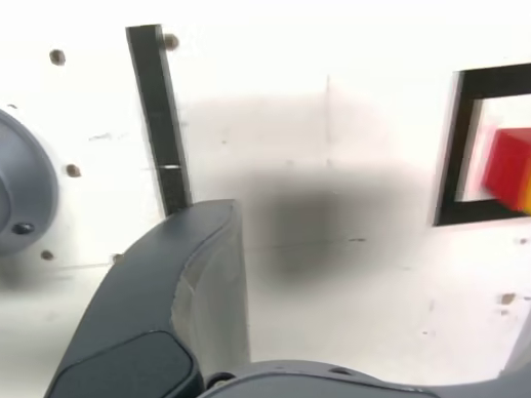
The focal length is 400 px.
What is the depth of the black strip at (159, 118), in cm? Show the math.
Physical size ≈ 1.9 cm
Opposite edges: (146, 121), (177, 115)
Size in pixels = √((177 − 146)² + (121 − 115)²) = 32 px
Distance from the camera = focal length × physical size ÷ size in pixels = 400 × 1.9 ÷ 32 = 23.8 cm
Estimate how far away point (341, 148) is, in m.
0.257
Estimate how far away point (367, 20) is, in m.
0.221
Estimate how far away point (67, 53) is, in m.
0.222
